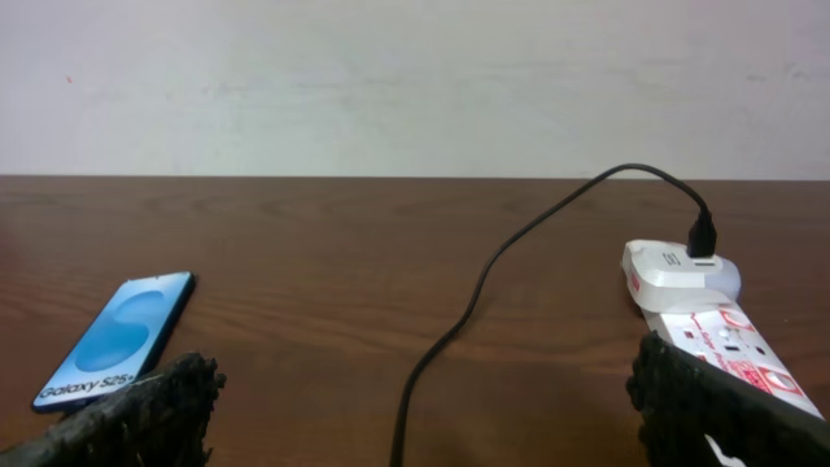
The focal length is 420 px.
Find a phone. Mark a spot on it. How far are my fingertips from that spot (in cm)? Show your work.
Where the fingertips would meet: at (410, 386), depth ~ 9.5 cm
Phone: at (119, 348), depth ~ 34.3 cm
Ahead = object depth - fingertip depth = 34.3 - 9.5 = 24.8 cm
Right of the fingertips ~ -23.9 cm
Down from the fingertips ~ 6.1 cm
Straight-line distance = sqrt(ahead**2 + right**2 + down**2) = sqrt(24.8**2 + (-23.9)**2 + 6.1**2) = 35.0 cm
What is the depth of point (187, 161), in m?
0.69
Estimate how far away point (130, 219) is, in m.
0.58
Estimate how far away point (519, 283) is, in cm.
39.0
